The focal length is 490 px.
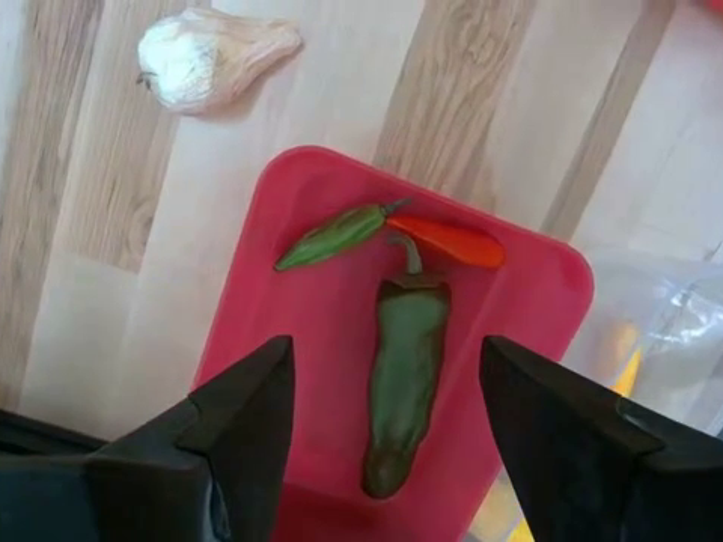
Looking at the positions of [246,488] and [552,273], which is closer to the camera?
[246,488]

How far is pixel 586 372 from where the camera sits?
10.02 inches

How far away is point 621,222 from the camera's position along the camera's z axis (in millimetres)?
240

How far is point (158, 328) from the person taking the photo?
0.245 metres

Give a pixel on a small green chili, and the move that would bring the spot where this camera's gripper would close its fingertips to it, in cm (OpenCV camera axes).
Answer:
[332,238], offset (-2.0, -3.5, 11.1)

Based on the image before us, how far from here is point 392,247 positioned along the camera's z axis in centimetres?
23.5

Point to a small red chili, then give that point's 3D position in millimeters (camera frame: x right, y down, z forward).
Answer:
(449, 240), at (40, -14, 225)

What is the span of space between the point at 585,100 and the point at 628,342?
117mm

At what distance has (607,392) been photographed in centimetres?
7.8

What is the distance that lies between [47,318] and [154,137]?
0.358 feet

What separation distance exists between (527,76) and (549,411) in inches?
7.35

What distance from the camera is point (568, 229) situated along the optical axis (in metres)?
0.240

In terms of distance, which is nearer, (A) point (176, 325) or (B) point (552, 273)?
(B) point (552, 273)

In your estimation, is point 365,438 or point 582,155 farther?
point 365,438

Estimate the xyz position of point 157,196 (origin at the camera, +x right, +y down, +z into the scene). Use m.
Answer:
(-0.097, -0.035, 0.228)

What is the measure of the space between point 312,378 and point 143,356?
88 mm

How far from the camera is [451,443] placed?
225 millimetres

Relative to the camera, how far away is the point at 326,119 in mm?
223

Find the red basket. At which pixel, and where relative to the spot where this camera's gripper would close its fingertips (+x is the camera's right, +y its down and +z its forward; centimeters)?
[308,286], offset (-3.2, -1.2, 13.0)

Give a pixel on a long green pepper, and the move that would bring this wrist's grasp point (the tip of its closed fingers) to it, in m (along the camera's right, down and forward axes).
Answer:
(402, 375), offset (0.012, 0.026, 0.106)

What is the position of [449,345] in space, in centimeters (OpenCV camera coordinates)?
(4.4, 3.7, 24.6)
